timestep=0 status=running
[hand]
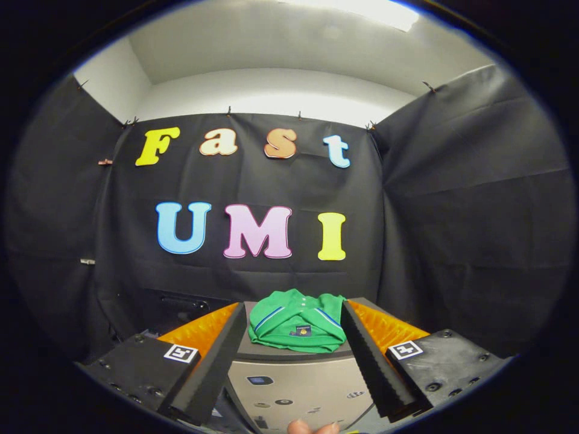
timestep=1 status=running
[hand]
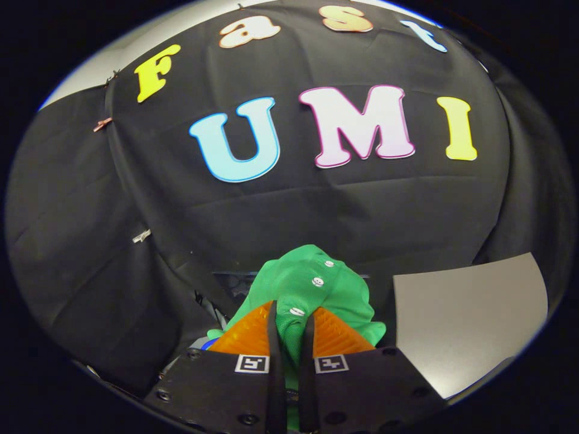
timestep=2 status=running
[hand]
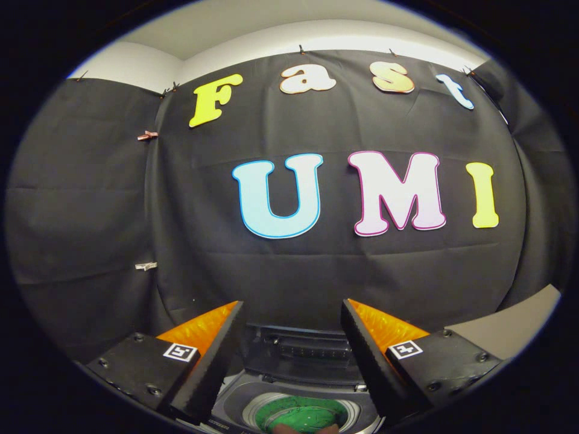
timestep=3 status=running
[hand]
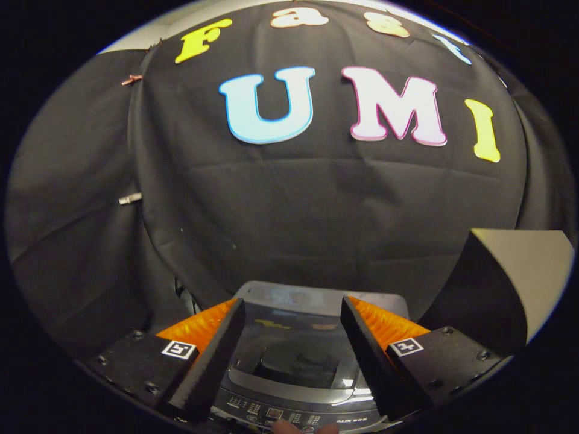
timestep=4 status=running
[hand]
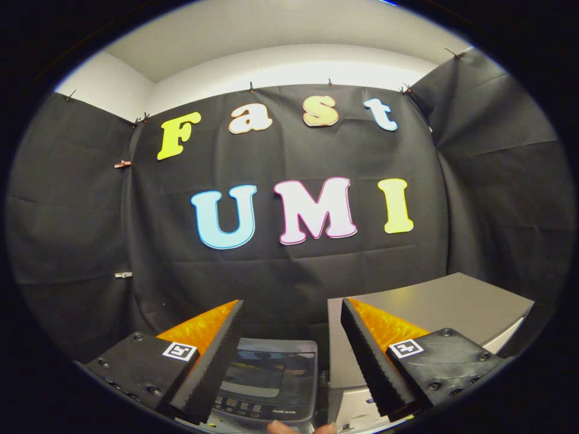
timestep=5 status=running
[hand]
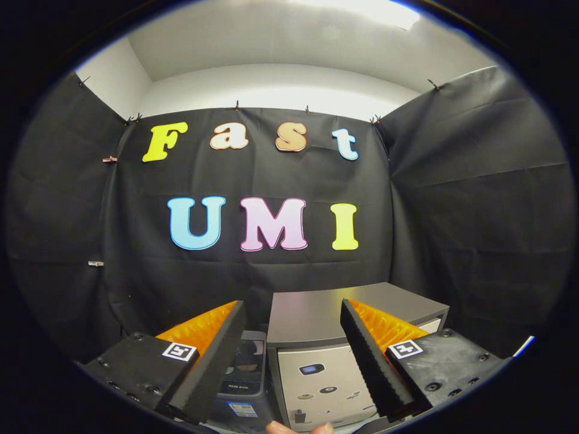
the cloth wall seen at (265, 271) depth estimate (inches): 37.7
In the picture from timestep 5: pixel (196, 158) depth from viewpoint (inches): 40.7
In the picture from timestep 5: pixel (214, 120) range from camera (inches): 44.1
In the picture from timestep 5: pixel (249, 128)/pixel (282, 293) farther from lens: pixel (249, 128)
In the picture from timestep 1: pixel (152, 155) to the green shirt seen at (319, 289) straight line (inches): 35.6
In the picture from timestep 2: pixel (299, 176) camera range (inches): 26.2
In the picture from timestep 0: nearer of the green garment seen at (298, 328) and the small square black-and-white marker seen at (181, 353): small square black-and-white marker
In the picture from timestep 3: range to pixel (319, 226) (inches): 25.5
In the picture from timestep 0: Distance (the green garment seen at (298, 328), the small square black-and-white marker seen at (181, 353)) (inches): 12.7
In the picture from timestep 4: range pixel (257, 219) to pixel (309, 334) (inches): 26.5
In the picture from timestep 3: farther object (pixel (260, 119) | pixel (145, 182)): pixel (145, 182)
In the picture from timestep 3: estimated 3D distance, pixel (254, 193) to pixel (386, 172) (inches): 17.1
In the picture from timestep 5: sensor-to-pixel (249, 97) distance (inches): 47.6
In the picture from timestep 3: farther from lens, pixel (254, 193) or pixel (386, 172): pixel (254, 193)
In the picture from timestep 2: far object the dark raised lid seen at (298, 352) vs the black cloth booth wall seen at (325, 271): black cloth booth wall
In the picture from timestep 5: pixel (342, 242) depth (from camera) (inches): 41.6
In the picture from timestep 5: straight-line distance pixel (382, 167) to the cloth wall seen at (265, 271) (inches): 41.1
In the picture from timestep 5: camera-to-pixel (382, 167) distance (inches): 46.5
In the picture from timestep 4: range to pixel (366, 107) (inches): 36.4
